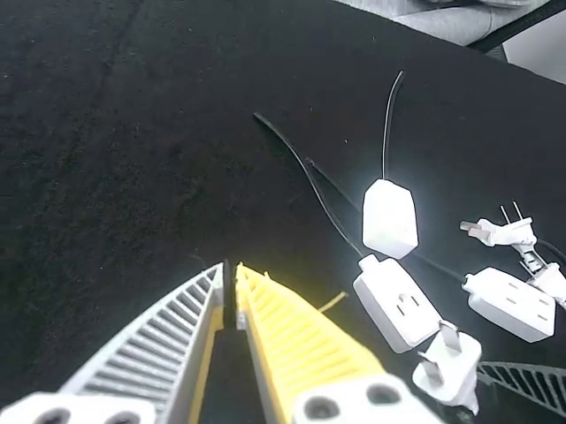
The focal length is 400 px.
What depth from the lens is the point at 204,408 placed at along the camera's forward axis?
0.193 meters

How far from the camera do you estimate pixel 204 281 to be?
0.119m

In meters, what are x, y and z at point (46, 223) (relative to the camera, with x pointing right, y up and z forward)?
(-0.119, -0.009, 0.212)

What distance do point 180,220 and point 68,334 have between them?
8.0 centimetres

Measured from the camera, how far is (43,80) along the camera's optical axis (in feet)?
0.827

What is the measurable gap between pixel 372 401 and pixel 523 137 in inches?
14.42

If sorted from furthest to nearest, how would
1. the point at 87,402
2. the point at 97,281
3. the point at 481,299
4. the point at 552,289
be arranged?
the point at 552,289, the point at 481,299, the point at 97,281, the point at 87,402

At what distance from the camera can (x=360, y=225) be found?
26.4cm

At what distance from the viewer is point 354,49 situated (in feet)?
1.161

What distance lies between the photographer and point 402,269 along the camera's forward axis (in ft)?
0.783

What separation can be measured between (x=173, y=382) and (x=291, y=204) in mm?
183

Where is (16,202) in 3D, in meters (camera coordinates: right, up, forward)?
(-0.135, 0.002, 0.213)

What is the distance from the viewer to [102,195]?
0.227 m

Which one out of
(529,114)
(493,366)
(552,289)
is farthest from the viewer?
(529,114)

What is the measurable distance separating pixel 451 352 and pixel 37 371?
0.174m

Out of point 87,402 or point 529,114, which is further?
point 529,114

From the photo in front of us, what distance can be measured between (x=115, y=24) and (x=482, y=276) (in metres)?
0.306

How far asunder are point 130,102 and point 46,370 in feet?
0.533

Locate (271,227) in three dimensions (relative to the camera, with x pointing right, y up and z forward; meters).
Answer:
(-0.002, -0.013, 0.247)

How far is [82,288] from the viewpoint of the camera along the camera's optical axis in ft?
0.663

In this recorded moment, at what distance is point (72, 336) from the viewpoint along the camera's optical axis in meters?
0.192

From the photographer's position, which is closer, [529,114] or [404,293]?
[404,293]

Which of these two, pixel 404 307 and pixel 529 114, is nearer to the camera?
pixel 404 307
